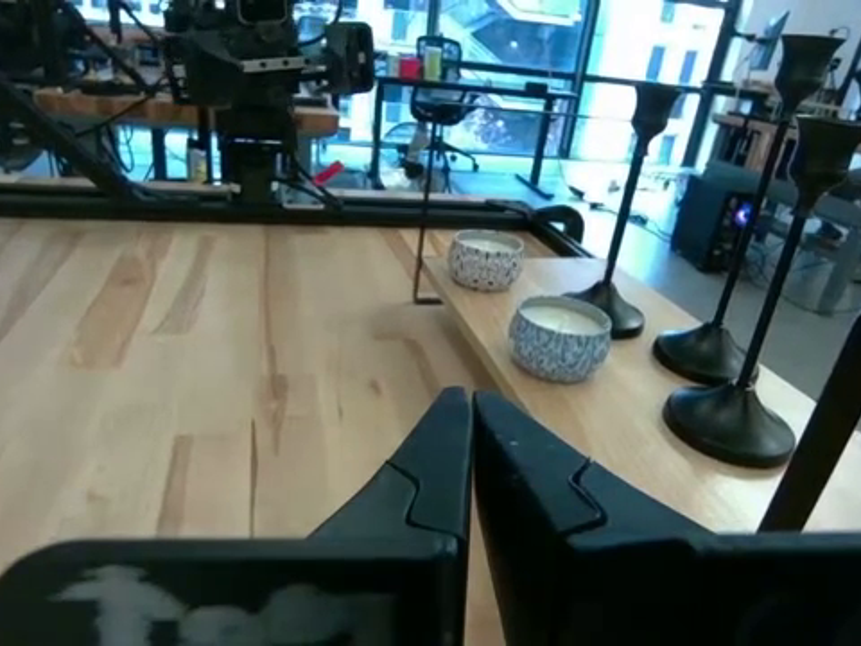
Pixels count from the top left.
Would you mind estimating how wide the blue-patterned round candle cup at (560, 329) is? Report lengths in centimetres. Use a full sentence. Edge to edge, the blue-patterned round candle cup at (560, 329) spans 6.0 cm.
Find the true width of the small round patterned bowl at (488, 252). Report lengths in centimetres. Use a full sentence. To fit around the small round patterned bowl at (488, 252), the fingers should spread 5.9 cm.
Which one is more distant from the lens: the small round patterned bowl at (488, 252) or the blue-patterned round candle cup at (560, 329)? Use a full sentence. Between the small round patterned bowl at (488, 252) and the blue-patterned round candle cup at (560, 329), the more distant from the lens is the small round patterned bowl.
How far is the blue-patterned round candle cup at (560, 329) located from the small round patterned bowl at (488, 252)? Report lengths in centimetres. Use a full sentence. A string stretched from the blue-patterned round candle cup at (560, 329) to the small round patterned bowl at (488, 252) would measure 11.7 cm.
